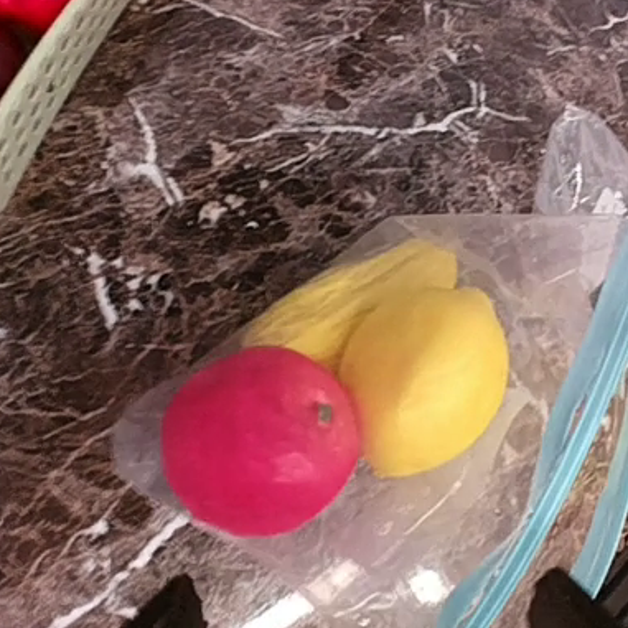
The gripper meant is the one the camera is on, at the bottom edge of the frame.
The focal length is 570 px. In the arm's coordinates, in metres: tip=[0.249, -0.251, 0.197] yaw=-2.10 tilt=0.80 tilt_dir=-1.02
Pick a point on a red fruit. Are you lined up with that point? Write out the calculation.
Red fruit: pixel (262, 429)
Spot straight below the gripper: (228, 525)
Error right in the image: about 0.008 m
Error up in the image: about 0.036 m
Image right, in the arm's axes = (cos(yaw), sin(yaw)) = (cos(-2.10), sin(-2.10)) = (-0.505, -0.863)
Image up, in the arm's axes = (-sin(yaw), cos(yaw)) = (0.863, -0.505)
Move = error right * image right + error up * image up = 0.008 * (-0.505, -0.863) + 0.036 * (0.863, -0.505) = (0.027, -0.025) m
New position = tip + move = (0.249, -0.251) + (0.027, -0.025) = (0.276, -0.276) m
Length of the move = sqrt(0.027^2 + (-0.025)^2) = 0.037 m
Lined up (within 0.02 m)? 0.037 >= 0.02, so no
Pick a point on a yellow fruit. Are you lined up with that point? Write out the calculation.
Yellow fruit: pixel (424, 368)
Spot straight below the gripper: (228, 525)
Error right in the image: about 0.071 m
Error up in the image: about 0.060 m
Image right, in the arm's axes = (cos(yaw), sin(yaw)) = (cos(-2.10), sin(-2.10)) = (-0.505, -0.863)
Image up, in the arm's axes = (-sin(yaw), cos(yaw)) = (0.863, -0.505)
Move = error right * image right + error up * image up = 0.071 * (-0.505, -0.863) + 0.060 * (0.863, -0.505) = (0.016, -0.092) m
New position = tip + move = (0.249, -0.251) + (0.016, -0.092) = (0.265, -0.343) m
Length of the move = sqrt(0.016^2 + (-0.092)^2) = 0.093 m
Lined up (within 0.02 m)? 0.093 >= 0.02, so no
